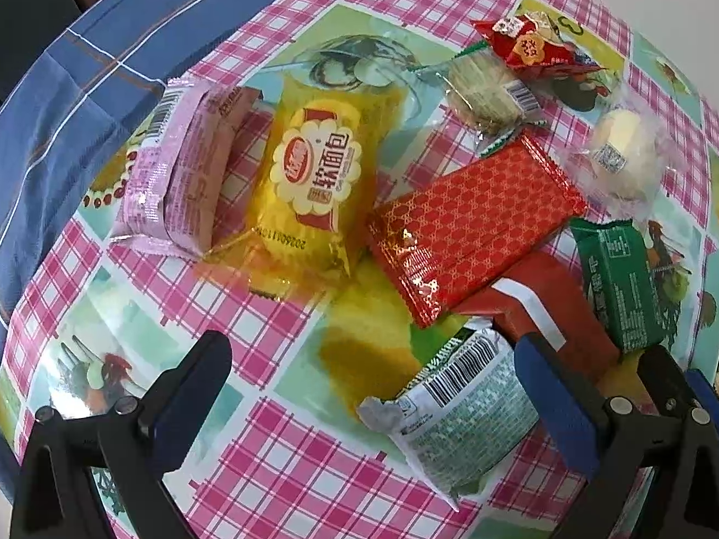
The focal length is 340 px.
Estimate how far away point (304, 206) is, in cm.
12.3
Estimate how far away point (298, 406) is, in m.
0.135
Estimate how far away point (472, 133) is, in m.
0.188
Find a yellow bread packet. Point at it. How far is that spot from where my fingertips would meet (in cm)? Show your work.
Where the fingertips would meet: pixel (370, 325), depth: about 13.1 cm
Yellow bread packet: pixel (300, 240), depth: about 12.2 cm
Ahead = object depth - fingertip depth = 12.2 - 13.1 = -0.9 cm
Right of the fingertips: about -2.5 cm
Down from the fingertips: about -3.4 cm
Distance = sqrt(ahead^2 + right^2 + down^2) = sqrt((-0.9)^2 + (-2.5)^2 + (-3.4)^2) = 4.3 cm
